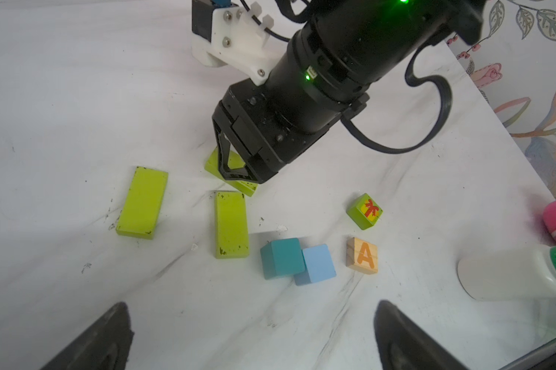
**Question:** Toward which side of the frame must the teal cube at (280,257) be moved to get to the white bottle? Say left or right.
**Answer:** right

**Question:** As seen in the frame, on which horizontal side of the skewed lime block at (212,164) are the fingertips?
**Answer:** right

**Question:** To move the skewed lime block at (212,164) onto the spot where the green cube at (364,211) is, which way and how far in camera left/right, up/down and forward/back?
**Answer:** right 17.5 centimetres; down 5.1 centimetres; forward 2.9 centimetres

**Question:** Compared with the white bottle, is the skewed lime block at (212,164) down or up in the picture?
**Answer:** up

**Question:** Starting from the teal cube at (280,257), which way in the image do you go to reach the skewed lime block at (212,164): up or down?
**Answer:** up

